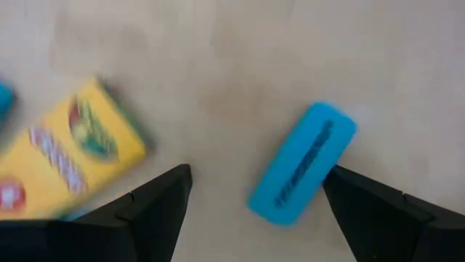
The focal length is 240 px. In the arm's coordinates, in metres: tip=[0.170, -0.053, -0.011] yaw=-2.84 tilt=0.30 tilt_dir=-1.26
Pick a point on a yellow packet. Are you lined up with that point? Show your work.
Yellow packet: pixel (65, 157)
Going straight down, the gripper lands at: (256, 170)
Error right in the image ≈ -0.082 m
Error up in the image ≈ 0.008 m
Image right, in the arm's axes = (cos(yaw), sin(yaw)) = (cos(-2.84), sin(-2.84)) = (-0.955, -0.297)
Image up, in the arm's axes = (-sin(yaw), cos(yaw)) = (0.297, -0.955)
Move = error right × image right + error up × image up = -0.082 × (-0.955, -0.297) + 0.008 × (0.297, -0.955) = (0.081, 0.017) m
Goal = tip + move = (0.170, -0.053) + (0.081, 0.017) = (0.251, -0.036) m
Length of the move = √(0.081² + 0.017²) = 0.083 m
Lined up (within 0.02 m)? 0.083 ≥ 0.02, so no
